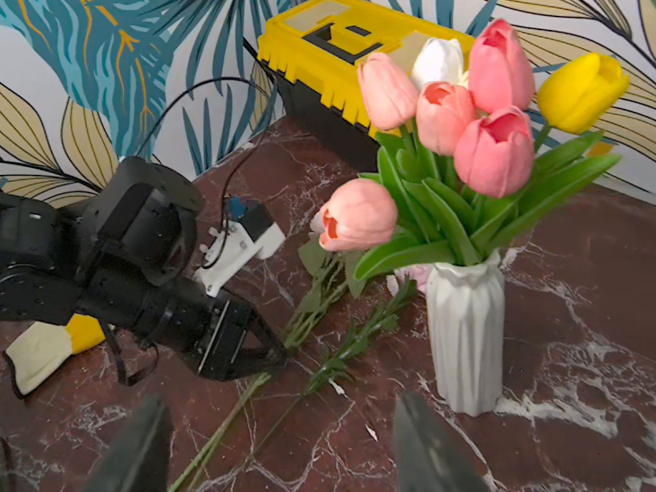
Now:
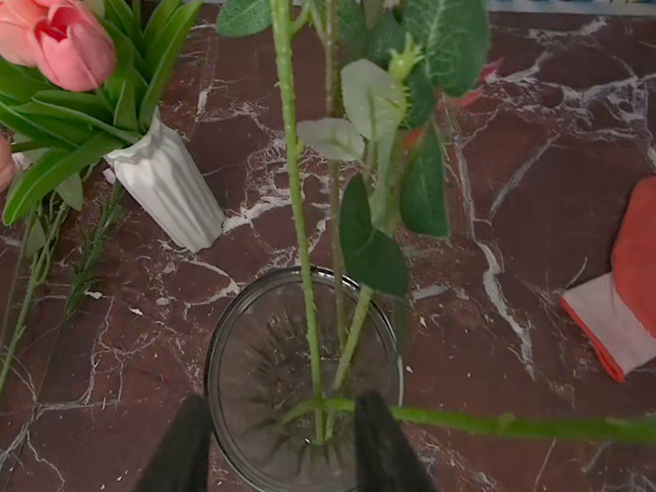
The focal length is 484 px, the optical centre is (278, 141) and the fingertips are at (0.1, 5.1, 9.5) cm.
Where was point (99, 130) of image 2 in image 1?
[451, 237]
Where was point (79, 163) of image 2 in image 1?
[418, 258]
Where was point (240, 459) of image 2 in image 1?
out of view
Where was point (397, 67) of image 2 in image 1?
out of view
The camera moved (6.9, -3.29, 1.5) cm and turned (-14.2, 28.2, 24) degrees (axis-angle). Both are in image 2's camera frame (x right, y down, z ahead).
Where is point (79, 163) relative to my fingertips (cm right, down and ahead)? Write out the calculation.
Match in image 1: (418, 258)
Lens distortion: small
With the camera's turn undone = (418, 258) rotated by (14.2, -28.2, -24) degrees = (189, 121)
Disparity in x = 189 - 79 = 110 px
Pixels from centre = 189 - 278 = -89 px
Depth = (focal length × move right - pixels from centre × move ahead) / disparity = (484 × 6.9 - (-89) × 1.5) / 110 = (3339.6 - (-133.5)) / 110 = 3473.1 / 110 = 31.6 cm
Right of the camera = (x - centre x) × depth / focal length = (79 - 278) × 31.6 / 484 = -13.0 cm
Down from the camera = (y - centre y) × depth / focal length = (163 - 141) × 31.6 / 484 = 1.4 cm
From the fingertips = (right, down, depth) - fingertips = (-13.0, 1.4, 31.6) - (0.1, 5.1, 9.5) = (-13.1, -3.7, 22.1) cm
Would the fingertips close on that exact spot? no
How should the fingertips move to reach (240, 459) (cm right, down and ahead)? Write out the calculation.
Match in image 1: out of view, so can't triangulate
Estimated depth ≈ 22.3 cm
Right of the camera ≈ -1.8 cm
Down from the camera ≈ 13.7 cm
From the fingertips = (right, down, depth) - fingertips = (-1.8, 13.7, 22.3) - (0.1, 5.1, 9.5) = (-1.9, 8.6, 12.8) cm
Would the fingertips close on that exact spot? no
